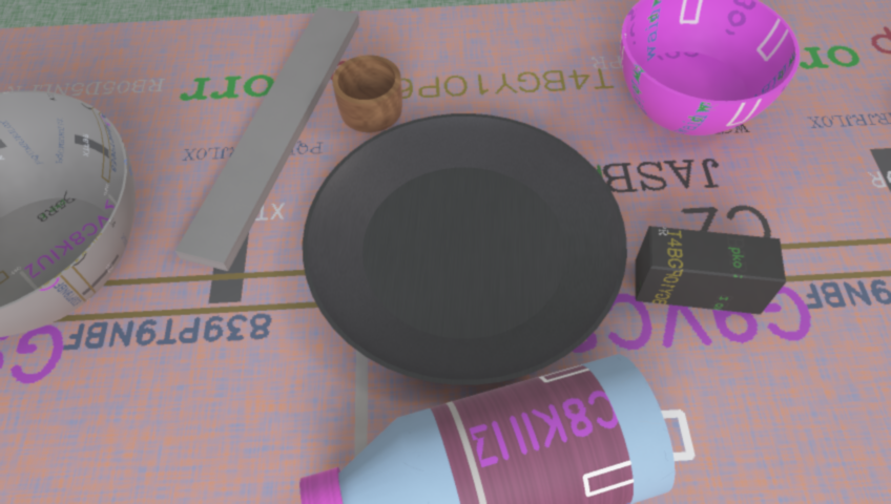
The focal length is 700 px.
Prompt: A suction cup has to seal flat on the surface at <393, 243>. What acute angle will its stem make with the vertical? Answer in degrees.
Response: 0 deg

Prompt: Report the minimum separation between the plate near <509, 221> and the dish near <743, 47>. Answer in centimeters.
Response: 4.5 centimetres

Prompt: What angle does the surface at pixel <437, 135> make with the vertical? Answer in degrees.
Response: 63 deg

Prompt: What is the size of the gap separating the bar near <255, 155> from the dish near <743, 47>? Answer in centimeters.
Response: 15.2 centimetres

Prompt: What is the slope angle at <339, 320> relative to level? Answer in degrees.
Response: 31 deg

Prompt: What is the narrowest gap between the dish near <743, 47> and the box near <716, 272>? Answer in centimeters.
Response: 6.8 centimetres

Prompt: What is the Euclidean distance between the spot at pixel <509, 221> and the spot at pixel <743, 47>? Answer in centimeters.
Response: 16.8 centimetres

